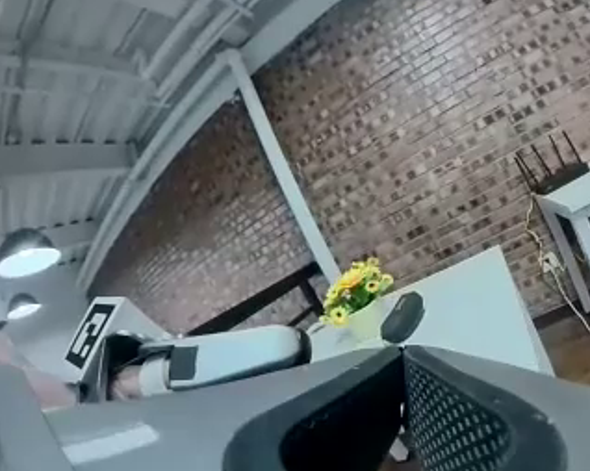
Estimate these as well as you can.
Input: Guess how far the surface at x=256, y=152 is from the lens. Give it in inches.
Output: 73.6 inches
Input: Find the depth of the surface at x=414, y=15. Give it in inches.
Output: 44.2 inches
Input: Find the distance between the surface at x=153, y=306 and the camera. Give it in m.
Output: 3.159 meters
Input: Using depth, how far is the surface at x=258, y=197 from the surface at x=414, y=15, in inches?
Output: 57.2 inches
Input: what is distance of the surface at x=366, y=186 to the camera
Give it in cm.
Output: 151.3 centimeters
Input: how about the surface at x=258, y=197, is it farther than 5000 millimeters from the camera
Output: No
